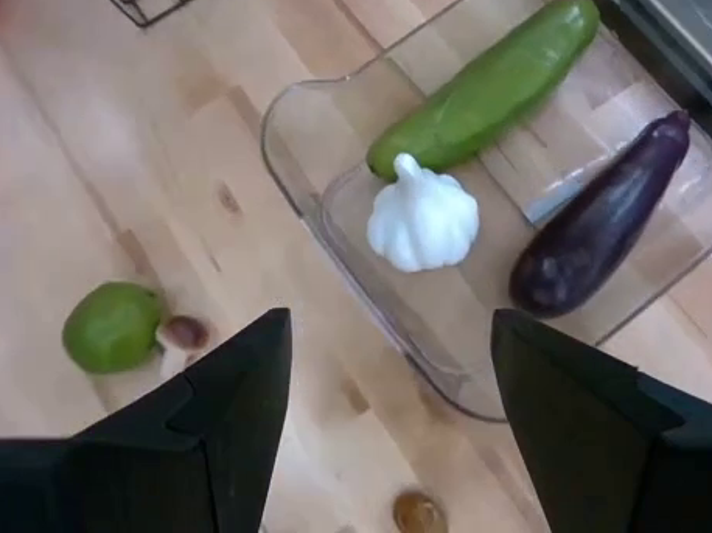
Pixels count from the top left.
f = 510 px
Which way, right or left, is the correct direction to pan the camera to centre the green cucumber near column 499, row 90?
right
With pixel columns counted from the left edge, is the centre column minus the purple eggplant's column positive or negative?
negative
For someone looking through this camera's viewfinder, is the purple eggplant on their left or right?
right
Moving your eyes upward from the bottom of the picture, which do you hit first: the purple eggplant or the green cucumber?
the purple eggplant
